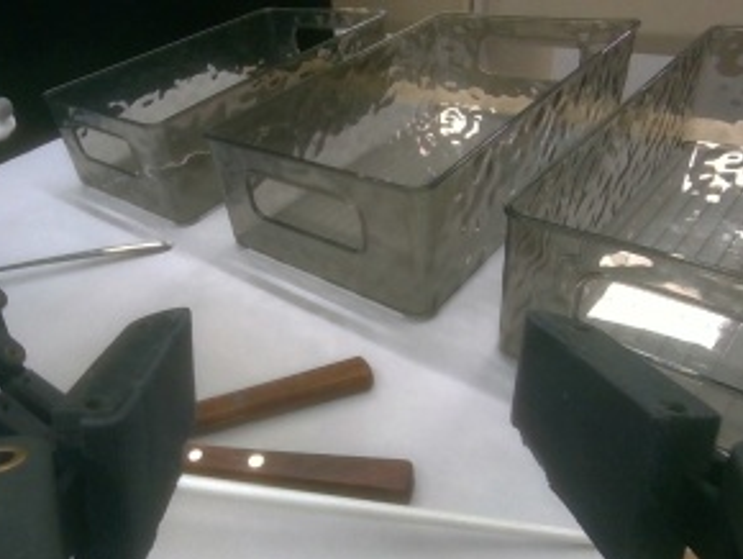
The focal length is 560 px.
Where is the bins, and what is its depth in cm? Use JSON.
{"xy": [403, 155], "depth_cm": 43.5}
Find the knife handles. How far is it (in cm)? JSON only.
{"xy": [301, 470], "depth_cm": 21.6}
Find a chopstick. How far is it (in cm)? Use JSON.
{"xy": [403, 514], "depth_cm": 20.7}
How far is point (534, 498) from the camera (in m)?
0.204
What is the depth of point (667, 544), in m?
0.067
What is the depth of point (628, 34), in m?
0.357
